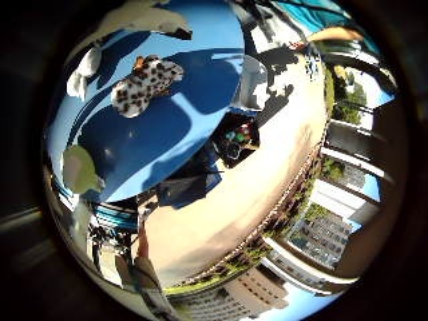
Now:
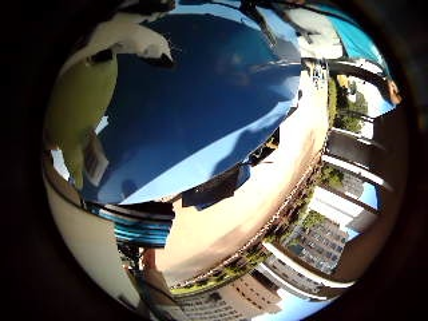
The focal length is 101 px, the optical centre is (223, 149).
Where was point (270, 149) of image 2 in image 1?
[250, 149]
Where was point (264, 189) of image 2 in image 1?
[255, 186]
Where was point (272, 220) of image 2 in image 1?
[269, 214]
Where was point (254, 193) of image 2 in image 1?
[245, 190]
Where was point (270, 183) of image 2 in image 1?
[262, 180]
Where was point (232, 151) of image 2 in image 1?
[150, 175]
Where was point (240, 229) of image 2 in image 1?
[235, 225]
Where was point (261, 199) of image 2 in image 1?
[254, 196]
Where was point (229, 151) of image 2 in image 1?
[148, 175]
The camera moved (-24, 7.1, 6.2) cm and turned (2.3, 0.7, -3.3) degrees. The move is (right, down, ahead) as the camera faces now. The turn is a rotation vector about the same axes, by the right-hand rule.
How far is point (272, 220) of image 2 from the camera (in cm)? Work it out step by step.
Match in image 1: (269, 214)
Lens distortion: too large to triangulate
Estimated depth: about 321.5 cm
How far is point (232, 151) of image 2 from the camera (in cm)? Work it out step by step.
Match in image 1: (150, 175)
Lens distortion: too large to triangulate
Estimated depth: about 18.6 cm
